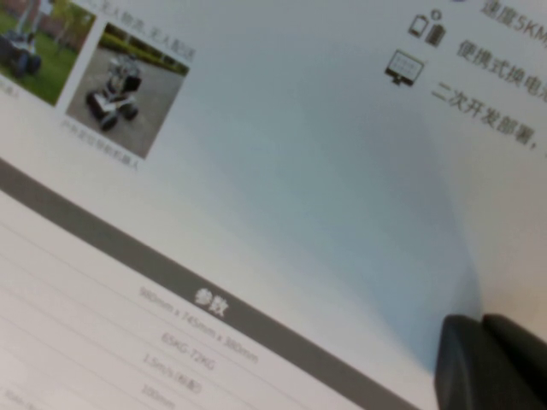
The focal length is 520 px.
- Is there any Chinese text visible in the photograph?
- Yes, Chinese text is visible.
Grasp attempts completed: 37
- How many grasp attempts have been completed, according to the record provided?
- 37 grasp attempts
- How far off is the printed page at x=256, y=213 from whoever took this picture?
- Maybe 12.9 centimetres.
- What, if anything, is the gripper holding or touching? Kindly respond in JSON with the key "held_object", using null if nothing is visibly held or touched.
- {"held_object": null}
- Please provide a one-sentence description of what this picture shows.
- The picture shows a tilted, slightly blurred close-up of a pale printed surface bearing Chinese text, small photographs of wheeled robots, icons and a dark grey band, with a dark object at the lower right edge.
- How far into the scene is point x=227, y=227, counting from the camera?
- 13.1 centimetres from the camera.
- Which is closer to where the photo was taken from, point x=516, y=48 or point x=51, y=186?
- Point x=516, y=48 is closer.
